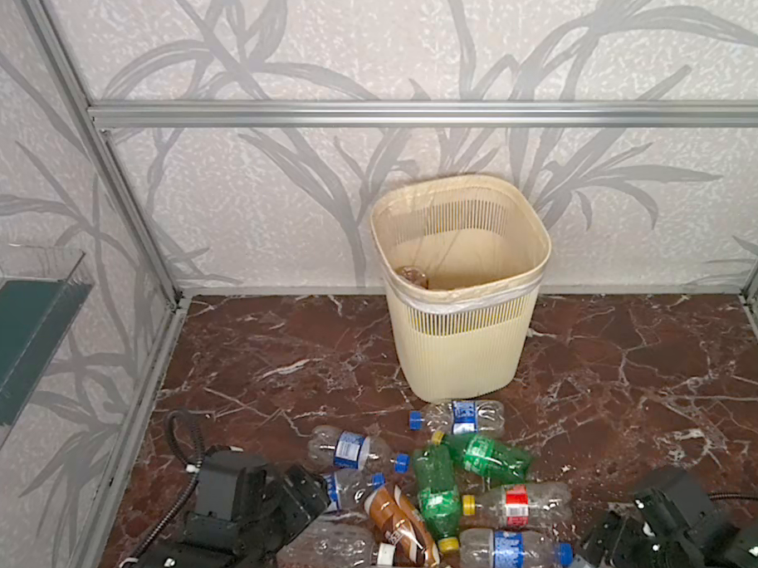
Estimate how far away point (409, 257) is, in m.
1.068
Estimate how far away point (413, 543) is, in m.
0.862
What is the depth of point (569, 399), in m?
1.081
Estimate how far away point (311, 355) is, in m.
1.144
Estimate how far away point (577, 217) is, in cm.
116.1
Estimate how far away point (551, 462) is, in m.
0.998
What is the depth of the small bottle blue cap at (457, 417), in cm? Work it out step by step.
Physical size ≈ 16.5 cm
Opposite edges: (408, 417), (506, 417)
Size in the image = 506 - 408 = 98 px
Focal length ≈ 610 px
Depth = focal length × physical size / size in the image = 610 × 16.5 / 98 = 102.7 cm
